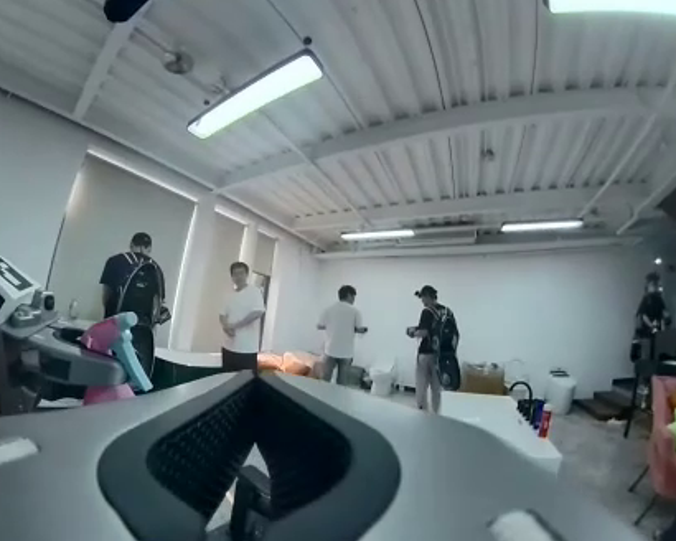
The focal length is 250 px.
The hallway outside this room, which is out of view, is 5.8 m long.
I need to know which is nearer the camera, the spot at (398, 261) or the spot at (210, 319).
spot at (210, 319)

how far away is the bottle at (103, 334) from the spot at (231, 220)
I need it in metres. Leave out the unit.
3.67

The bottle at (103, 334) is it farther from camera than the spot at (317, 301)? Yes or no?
no

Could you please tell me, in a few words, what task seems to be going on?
Unclear; people standing around a room

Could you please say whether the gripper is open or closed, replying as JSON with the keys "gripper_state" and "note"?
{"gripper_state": "unclear", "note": "A dark, pointed structure is visible at the bottom, but it is not plain whether it is a gripper that is open or closed."}

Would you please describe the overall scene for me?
This is a bright room with white walls, a ribbed white ceiling and long light fixtures. Several people are standing around, some of them wearing backpacks, with white tables and assorted items nearby. A large grey and black device fills the foreground, and a pink and light blue object is at the left.

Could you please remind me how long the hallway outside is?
The hallway outside is 5.8 m long.

